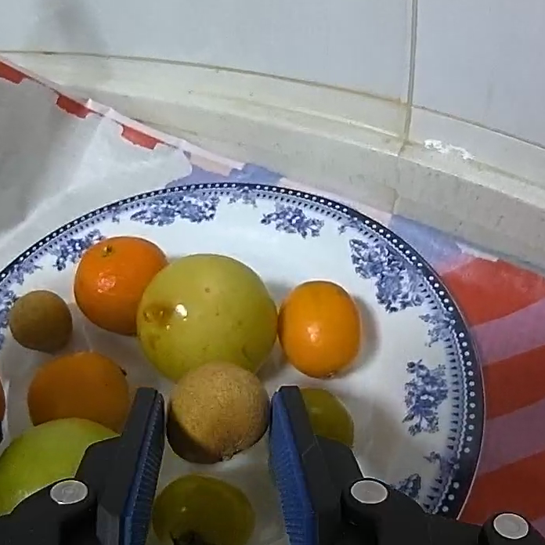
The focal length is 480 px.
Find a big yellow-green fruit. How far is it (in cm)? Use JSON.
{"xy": [207, 310], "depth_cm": 15.1}
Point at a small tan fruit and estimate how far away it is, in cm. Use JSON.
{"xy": [216, 419], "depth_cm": 11.1}
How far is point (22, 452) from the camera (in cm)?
12.1
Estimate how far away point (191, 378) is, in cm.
12.0
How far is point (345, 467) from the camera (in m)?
0.086
